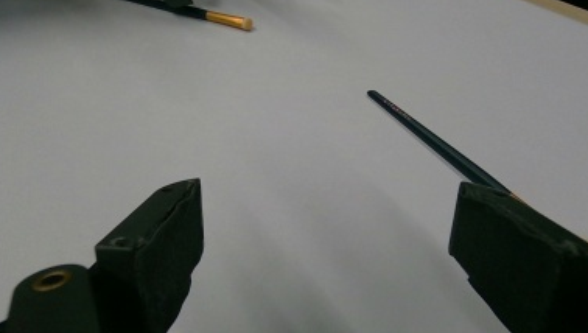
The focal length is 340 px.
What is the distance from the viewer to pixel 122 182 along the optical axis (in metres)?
0.19

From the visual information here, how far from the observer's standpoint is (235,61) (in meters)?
0.26

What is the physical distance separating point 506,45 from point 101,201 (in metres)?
0.32

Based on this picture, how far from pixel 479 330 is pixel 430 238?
0.04 metres

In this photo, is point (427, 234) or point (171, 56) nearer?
point (427, 234)

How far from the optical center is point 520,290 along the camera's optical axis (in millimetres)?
72

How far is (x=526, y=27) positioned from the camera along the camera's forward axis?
1.000 feet

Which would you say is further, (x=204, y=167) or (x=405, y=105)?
(x=405, y=105)

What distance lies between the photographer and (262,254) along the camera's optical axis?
16.0cm

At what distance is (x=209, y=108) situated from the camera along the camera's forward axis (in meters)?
0.23

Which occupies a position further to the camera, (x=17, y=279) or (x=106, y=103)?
(x=106, y=103)

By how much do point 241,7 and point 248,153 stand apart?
187 mm

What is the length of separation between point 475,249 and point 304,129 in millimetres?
142

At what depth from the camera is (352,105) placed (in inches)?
9.07

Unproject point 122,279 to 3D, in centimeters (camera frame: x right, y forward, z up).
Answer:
(-3.3, 6.3, -2.1)

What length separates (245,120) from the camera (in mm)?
220

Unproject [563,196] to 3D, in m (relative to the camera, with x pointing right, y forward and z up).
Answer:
(0.148, 0.183, -0.017)

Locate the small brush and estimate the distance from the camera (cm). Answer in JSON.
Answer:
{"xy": [198, 14], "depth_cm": 30.2}
